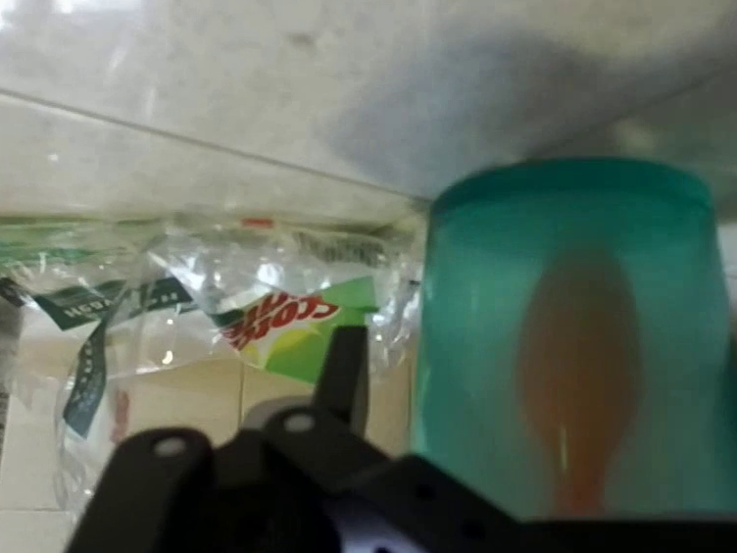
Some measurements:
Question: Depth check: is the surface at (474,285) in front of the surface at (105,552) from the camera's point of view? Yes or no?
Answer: no

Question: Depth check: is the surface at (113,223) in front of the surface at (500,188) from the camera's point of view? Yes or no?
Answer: no

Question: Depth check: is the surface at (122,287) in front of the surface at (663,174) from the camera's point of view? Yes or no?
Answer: no

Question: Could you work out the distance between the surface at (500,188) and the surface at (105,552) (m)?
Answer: 0.094

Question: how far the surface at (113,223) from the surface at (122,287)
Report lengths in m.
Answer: 0.029

